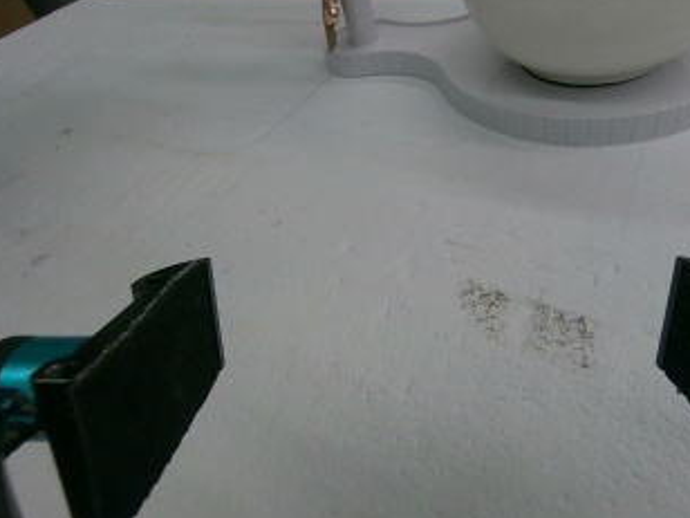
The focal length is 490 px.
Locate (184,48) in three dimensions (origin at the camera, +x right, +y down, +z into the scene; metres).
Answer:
(-0.138, -0.184, 0.436)

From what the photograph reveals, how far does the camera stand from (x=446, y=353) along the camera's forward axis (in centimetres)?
16.8

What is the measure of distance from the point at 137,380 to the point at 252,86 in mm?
312

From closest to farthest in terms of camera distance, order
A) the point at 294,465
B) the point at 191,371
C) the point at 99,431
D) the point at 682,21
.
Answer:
the point at 99,431
the point at 191,371
the point at 294,465
the point at 682,21

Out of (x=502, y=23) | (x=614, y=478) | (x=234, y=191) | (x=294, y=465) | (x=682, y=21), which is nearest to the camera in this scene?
(x=614, y=478)

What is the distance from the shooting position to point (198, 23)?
0.477m

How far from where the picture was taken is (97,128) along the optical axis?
35.8cm

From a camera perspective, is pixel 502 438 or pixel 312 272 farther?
pixel 312 272

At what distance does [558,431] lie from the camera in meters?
0.140

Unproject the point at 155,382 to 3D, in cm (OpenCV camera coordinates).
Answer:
(-2.9, 1.9, 7.8)

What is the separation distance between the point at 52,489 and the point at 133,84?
1.071 feet

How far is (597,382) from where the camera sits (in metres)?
0.147

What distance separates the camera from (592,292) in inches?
6.67

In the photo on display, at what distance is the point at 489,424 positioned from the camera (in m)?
0.146

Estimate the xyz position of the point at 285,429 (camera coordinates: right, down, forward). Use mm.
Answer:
(-19, 56, 163)

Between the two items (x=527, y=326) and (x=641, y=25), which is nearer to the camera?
(x=527, y=326)

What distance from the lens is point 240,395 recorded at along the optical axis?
17.6 centimetres

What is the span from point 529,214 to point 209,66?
0.297 metres

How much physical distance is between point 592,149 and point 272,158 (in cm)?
16.9

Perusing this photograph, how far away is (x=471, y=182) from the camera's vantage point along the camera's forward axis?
0.226 meters

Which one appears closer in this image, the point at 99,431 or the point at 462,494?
the point at 99,431

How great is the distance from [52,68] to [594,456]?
0.533 meters

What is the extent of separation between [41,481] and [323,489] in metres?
0.099
